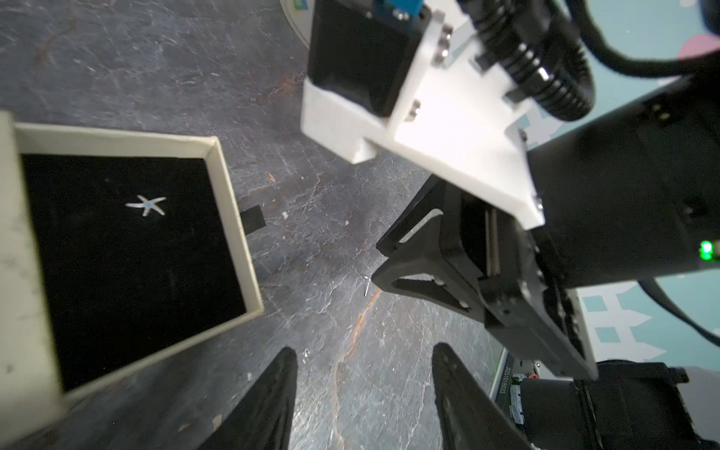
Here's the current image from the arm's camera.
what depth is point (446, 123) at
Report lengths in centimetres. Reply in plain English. From where the picture was taken, point (446, 123) is about 8.3 centimetres away.
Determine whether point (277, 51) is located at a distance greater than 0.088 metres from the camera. yes
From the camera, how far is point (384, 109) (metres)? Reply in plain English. Measured from the camera, point (384, 109) is 0.079 metres away.
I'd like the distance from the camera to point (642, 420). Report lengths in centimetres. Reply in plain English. From where the picture was taken, point (642, 420) is about 21.9 centimetres away.
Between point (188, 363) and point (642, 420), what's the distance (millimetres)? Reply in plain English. The 3D distance between point (188, 363) and point (642, 420) comes to 353 millimetres.
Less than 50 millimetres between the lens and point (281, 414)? no
